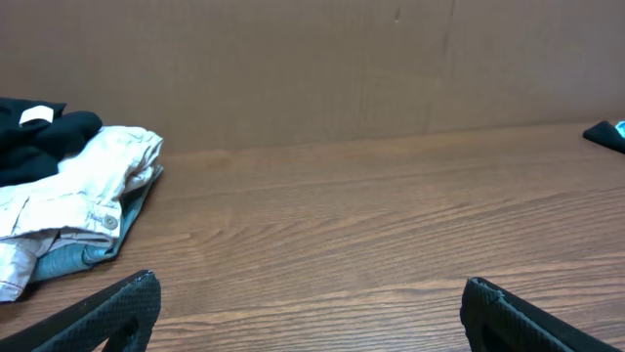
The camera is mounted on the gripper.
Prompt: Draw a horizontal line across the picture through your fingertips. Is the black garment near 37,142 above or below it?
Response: Above

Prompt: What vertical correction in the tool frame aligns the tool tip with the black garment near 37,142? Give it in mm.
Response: Down: 56 millimetres

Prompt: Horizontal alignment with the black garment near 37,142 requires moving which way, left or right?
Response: Left

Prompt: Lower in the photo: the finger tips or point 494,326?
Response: Point 494,326

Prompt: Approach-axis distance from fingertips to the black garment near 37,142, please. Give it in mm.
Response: 284 millimetres

